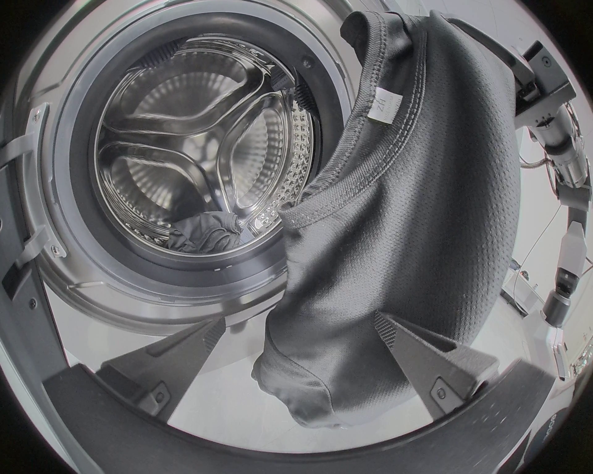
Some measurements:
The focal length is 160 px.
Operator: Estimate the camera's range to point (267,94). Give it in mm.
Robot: Around 324mm.
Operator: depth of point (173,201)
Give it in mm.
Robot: Around 356mm.
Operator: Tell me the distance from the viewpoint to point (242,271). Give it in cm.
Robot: Around 23.6cm.
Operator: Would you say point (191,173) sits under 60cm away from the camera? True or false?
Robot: True.
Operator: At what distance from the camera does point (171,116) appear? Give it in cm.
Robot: Around 23.4cm.
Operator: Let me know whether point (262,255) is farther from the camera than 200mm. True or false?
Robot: True.
